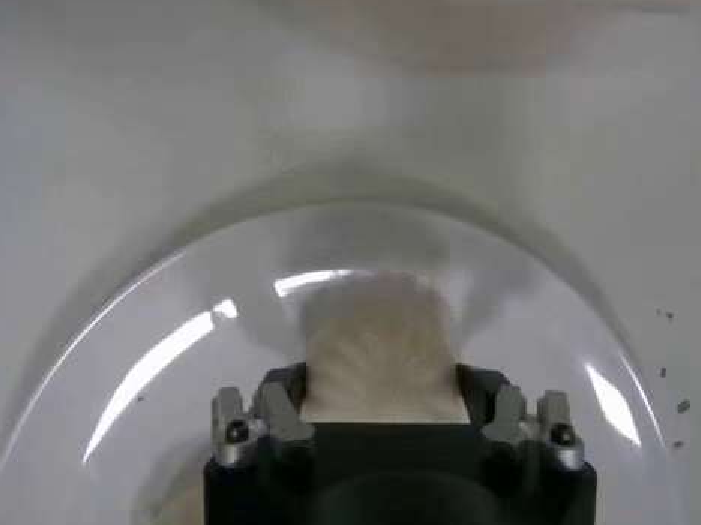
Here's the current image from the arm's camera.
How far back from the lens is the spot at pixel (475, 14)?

Around 26.0 centimeters

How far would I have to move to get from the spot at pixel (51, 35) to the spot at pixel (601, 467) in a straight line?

Around 34.9 centimeters

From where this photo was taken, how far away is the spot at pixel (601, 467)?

Around 24.9 centimeters

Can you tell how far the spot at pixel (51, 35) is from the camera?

Around 23.9 centimeters

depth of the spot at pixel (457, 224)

Around 23.1 centimeters

